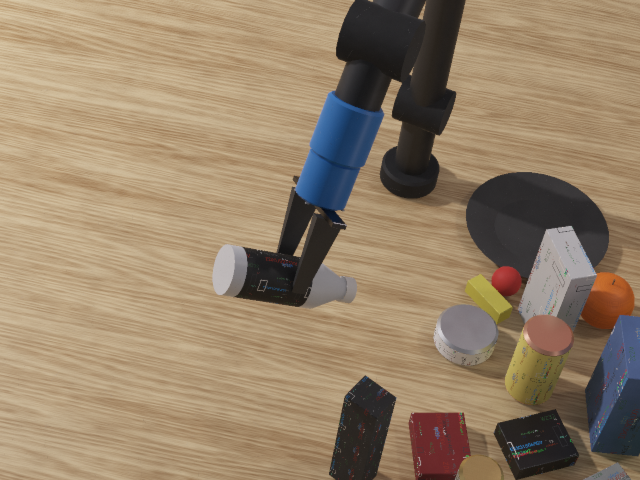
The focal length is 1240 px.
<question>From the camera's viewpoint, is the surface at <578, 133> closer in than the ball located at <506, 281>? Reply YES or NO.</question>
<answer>NO</answer>
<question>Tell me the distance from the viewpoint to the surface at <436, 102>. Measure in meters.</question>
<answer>approximately 1.76 metres</answer>
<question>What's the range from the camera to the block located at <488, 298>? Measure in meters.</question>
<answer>approximately 1.75 metres</answer>
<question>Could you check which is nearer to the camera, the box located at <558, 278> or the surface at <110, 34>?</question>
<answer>the box located at <558, 278></answer>
